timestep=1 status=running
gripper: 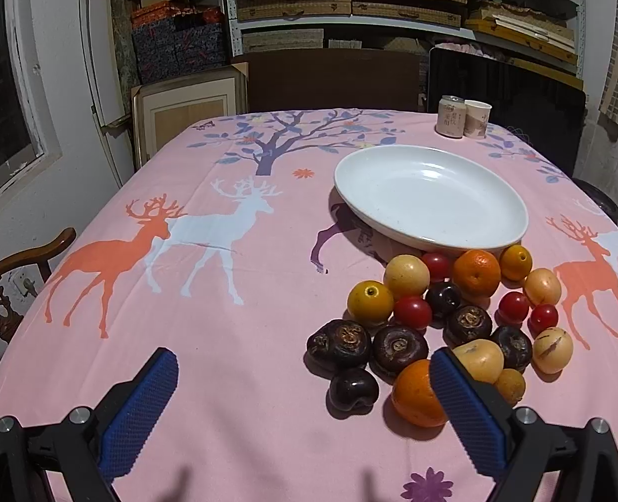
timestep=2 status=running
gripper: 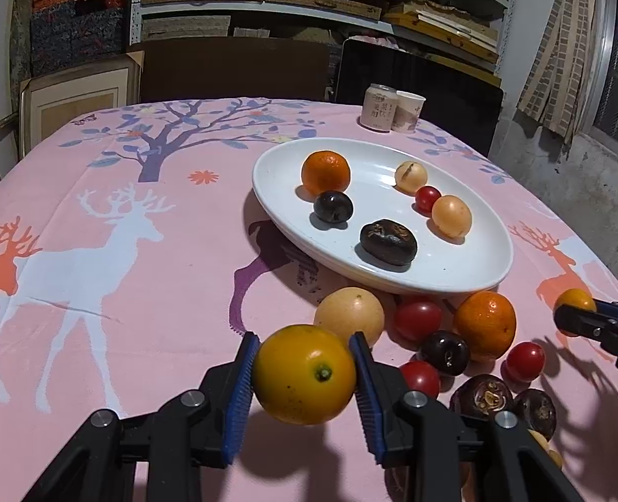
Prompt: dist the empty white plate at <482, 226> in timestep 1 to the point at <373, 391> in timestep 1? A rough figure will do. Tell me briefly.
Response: About 264 mm apart.

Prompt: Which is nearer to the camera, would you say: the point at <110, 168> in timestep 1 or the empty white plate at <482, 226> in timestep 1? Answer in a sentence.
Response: The empty white plate at <482, 226> in timestep 1 is the nearer one.

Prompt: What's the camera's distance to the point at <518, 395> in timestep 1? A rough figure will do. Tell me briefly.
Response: Its depth is about 164 mm.

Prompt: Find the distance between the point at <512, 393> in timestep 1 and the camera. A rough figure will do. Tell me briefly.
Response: The depth is 164 mm.

